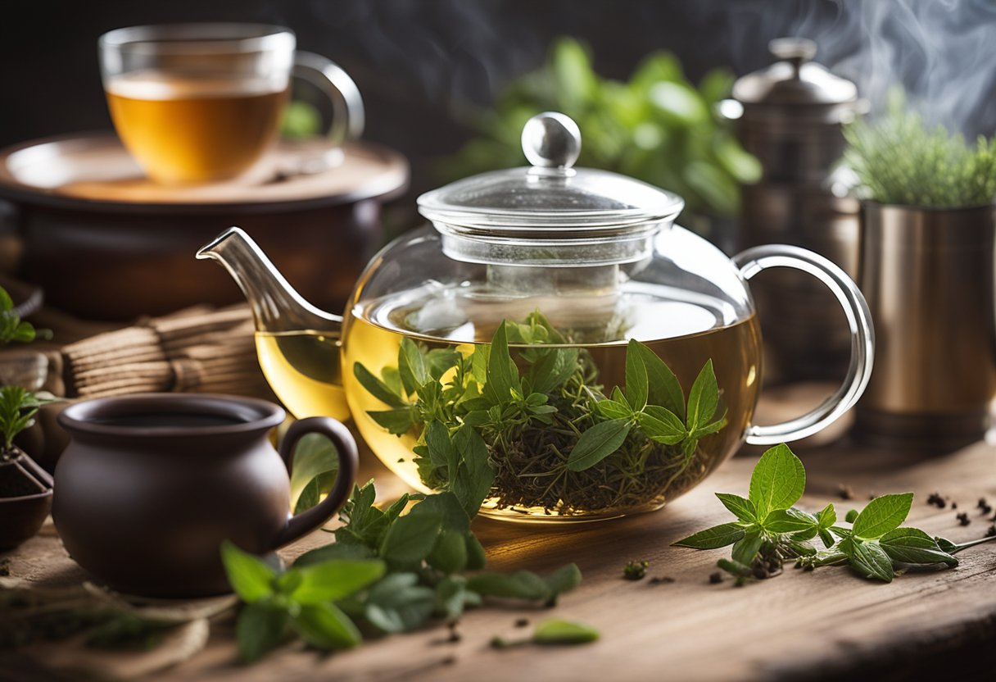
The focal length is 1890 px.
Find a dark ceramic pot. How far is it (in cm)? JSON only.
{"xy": [180, 487], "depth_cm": 53.8}
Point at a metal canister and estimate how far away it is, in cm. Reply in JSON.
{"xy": [799, 202], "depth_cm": 76.8}
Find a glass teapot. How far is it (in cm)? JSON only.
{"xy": [541, 342], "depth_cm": 58.5}
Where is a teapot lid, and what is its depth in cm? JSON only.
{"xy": [550, 193], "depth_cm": 60.3}
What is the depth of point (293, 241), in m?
0.753
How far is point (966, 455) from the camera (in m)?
0.706
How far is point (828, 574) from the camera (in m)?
0.578
